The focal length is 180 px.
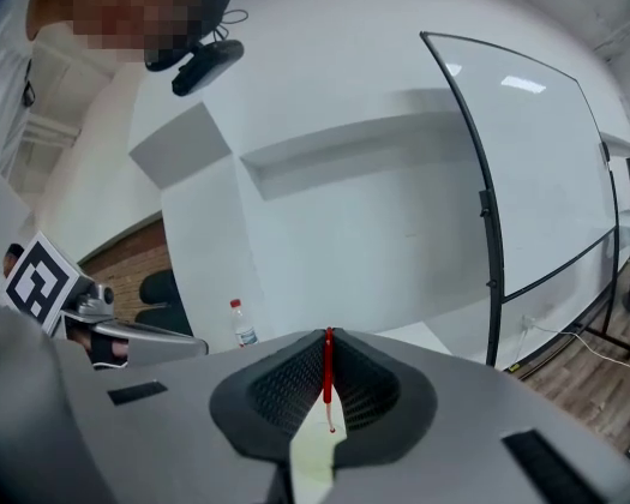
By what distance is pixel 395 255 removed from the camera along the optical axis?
0.677 meters

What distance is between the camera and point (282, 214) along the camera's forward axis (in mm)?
727

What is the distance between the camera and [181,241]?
0.622m

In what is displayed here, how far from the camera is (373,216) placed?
67.3 cm

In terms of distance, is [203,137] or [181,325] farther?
[181,325]

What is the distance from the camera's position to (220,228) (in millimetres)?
586

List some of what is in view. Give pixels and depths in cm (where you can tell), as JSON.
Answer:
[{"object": "red stick", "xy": [327, 372], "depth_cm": 10.0}, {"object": "stand", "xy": [519, 171]}]

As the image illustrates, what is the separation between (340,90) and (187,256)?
83.0 centimetres

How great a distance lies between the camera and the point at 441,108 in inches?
17.47

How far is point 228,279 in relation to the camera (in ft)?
1.986

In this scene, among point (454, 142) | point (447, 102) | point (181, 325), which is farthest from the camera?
point (181, 325)

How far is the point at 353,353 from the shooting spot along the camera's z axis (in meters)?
0.084

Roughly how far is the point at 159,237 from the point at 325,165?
0.997 meters

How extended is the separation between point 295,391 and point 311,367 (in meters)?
0.015

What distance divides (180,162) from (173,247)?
332mm

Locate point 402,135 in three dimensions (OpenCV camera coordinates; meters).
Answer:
(0.359, -0.481, 0.606)

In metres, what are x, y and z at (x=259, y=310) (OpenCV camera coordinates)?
(-0.190, 0.201, 0.604)
